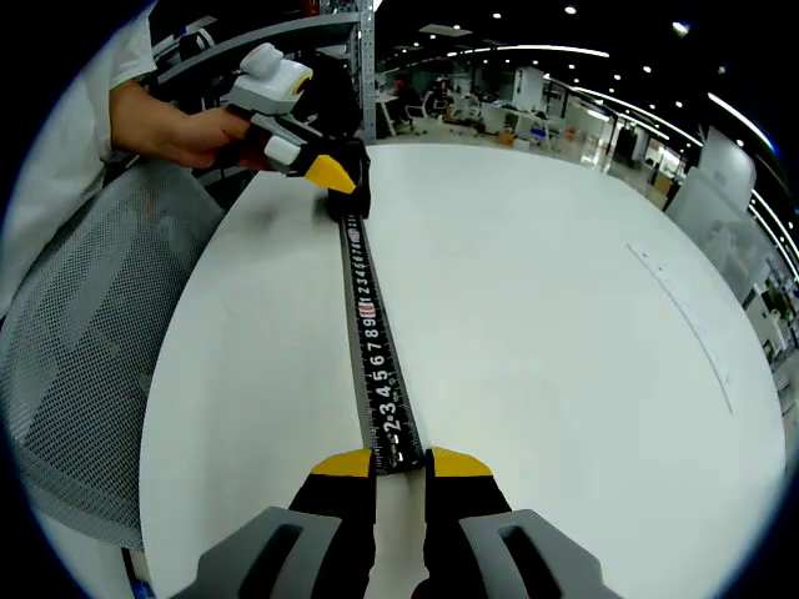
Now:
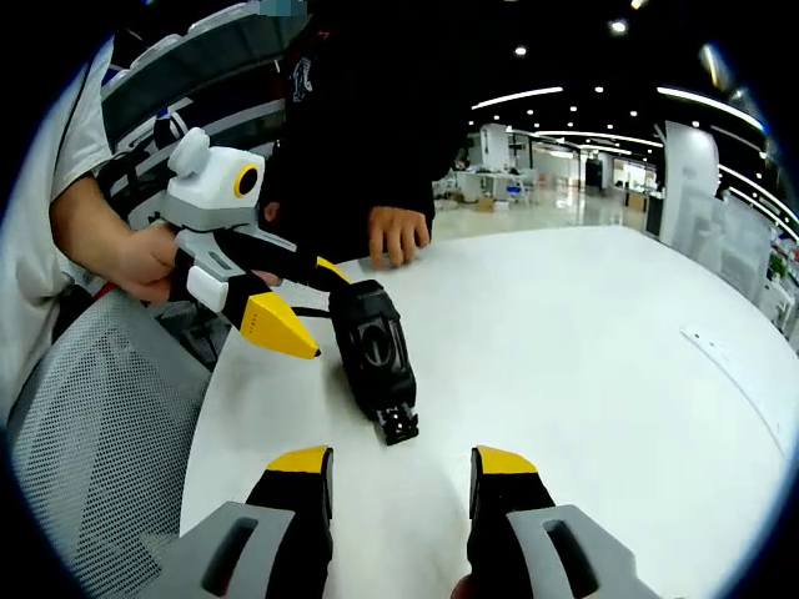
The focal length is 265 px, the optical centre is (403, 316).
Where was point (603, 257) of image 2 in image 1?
[582, 185]
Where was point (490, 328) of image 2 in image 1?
[451, 193]
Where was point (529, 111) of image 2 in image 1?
[571, 66]
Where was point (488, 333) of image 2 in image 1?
[448, 195]
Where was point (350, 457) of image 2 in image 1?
[324, 241]
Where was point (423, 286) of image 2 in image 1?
[410, 166]
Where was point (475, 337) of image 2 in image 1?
[437, 195]
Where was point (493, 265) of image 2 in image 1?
[475, 163]
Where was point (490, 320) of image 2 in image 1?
[453, 189]
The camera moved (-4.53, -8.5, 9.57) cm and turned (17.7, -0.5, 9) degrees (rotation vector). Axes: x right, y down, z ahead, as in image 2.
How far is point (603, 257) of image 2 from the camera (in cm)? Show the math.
Same point in image 1: (582, 185)
Lens distortion: too large to triangulate
Depth by eye ≈ 42.5 cm
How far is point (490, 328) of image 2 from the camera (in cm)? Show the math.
Same point in image 1: (451, 193)
Lens distortion: too large to triangulate
Depth by eye ≈ 28.4 cm
